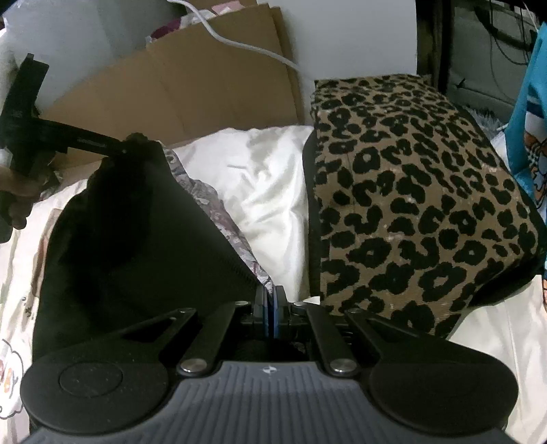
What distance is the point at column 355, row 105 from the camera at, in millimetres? 233 millimetres
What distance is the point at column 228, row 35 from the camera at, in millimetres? 275 millimetres
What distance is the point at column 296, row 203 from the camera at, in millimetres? 259 millimetres
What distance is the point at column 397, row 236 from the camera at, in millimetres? 164 millimetres
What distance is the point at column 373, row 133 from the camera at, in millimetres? 195 millimetres
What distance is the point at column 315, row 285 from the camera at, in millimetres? 207 millimetres
